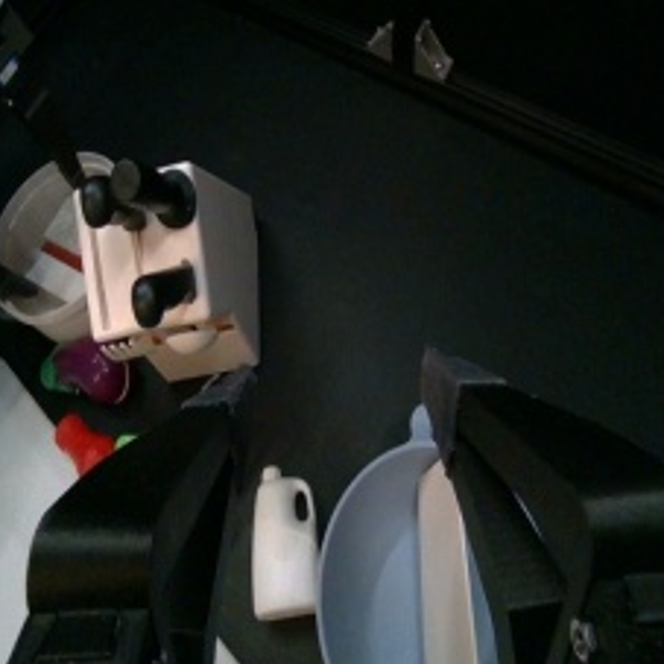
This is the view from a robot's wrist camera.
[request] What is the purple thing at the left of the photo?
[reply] A toy eggplant
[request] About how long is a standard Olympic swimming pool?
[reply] 50 metres
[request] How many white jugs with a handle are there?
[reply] Just one
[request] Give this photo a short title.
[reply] Toy kitchen items on a dark surface
[request] From where the camera sits, does the small white bottle at <288, 536> lie nearer than the surface at <539, 647>?
[reply] no
[request] does the surface at <522, 595> exceed 7 cm in distance from the camera
[reply] yes
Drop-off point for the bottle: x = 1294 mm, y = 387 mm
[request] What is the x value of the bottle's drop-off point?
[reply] The x value of the bottle's drop-off point is 1294 mm.
